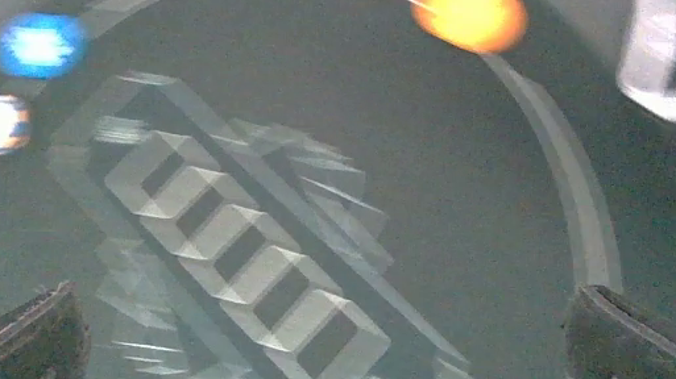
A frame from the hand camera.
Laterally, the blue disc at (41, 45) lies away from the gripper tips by 0.193 m left.
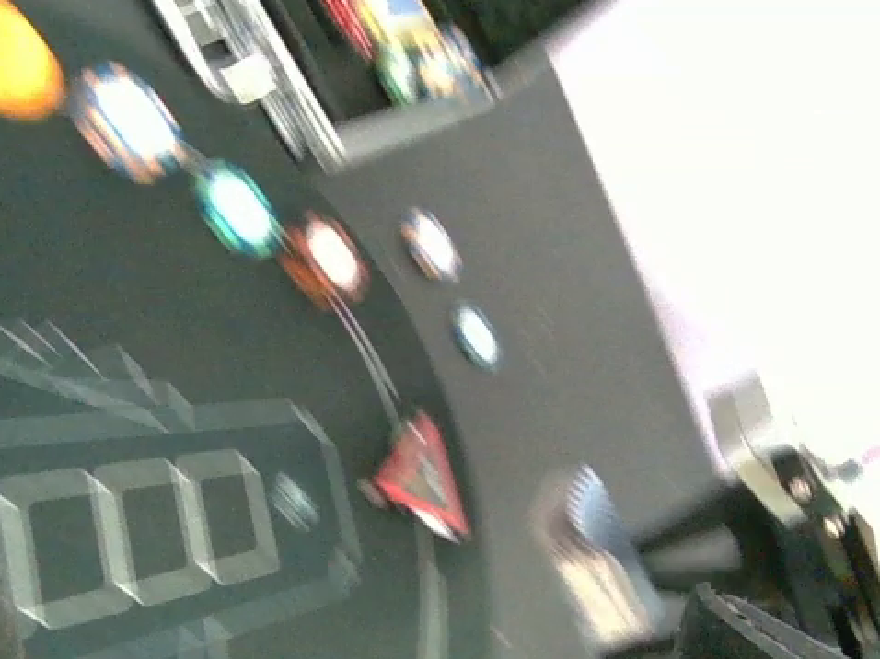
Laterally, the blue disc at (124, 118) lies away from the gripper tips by 0.104 m left.
